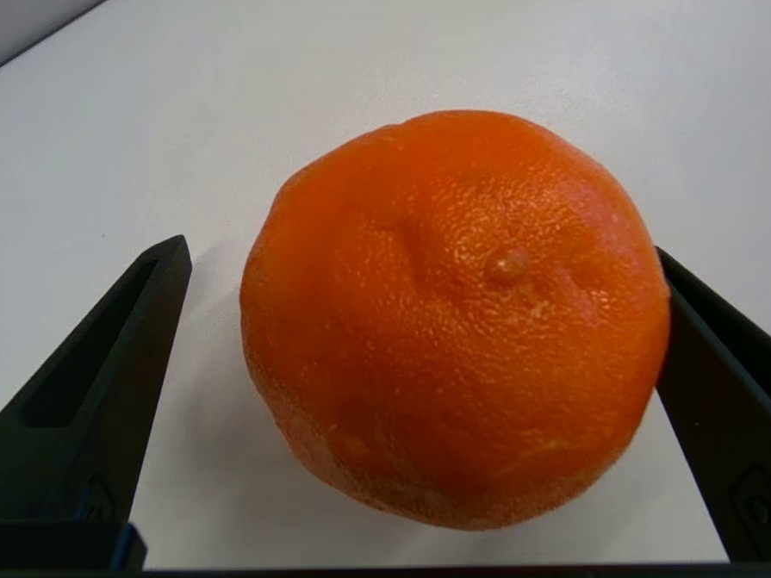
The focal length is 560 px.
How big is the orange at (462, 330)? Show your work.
True span ≈ 6.4 cm
Edge pixels: (364, 134), (551, 508)
Apparent span = sqrt((551 - 364)^2 + (508 - 134)^2) = 418 px
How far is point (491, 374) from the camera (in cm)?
7.3
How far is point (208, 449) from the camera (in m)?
0.139
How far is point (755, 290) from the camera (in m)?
0.161
